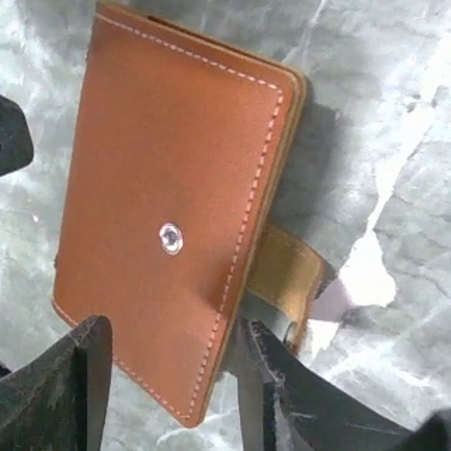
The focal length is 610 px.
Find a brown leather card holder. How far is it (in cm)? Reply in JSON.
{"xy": [191, 106], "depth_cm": 15.6}
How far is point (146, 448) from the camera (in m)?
0.231
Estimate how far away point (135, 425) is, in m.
0.232
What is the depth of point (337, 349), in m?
0.169
